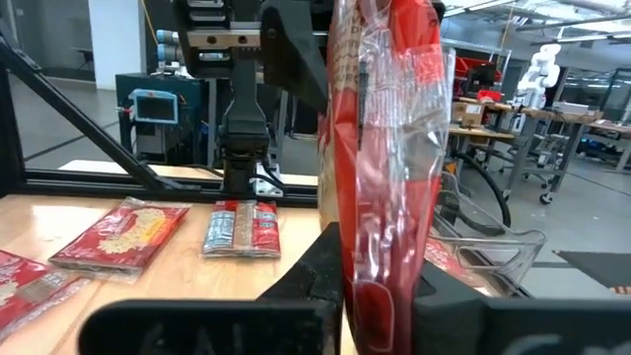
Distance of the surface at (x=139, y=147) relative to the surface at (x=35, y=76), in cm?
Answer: 230.1
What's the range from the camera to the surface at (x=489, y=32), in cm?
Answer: 446.9
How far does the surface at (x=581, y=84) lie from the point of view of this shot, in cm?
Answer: 430.7
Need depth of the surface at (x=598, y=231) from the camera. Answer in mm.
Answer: 2831
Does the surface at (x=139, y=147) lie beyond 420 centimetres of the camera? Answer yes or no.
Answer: No.
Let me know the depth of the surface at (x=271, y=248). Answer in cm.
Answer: 43.4
